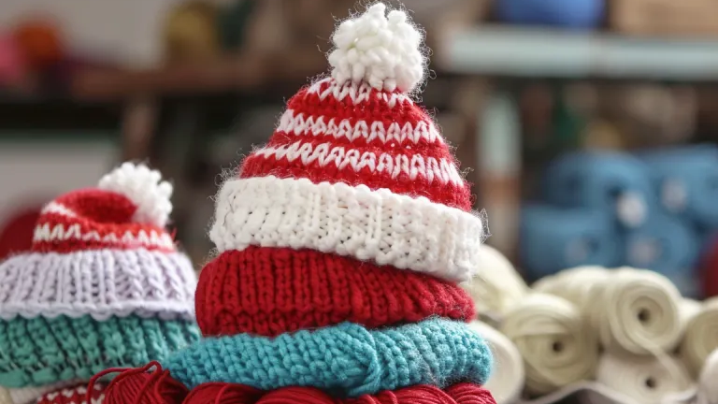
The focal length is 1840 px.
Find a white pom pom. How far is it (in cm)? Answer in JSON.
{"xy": [378, 50], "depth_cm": 126.9}
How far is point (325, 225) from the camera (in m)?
1.236
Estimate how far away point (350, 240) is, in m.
1.233
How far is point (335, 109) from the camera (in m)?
1.273
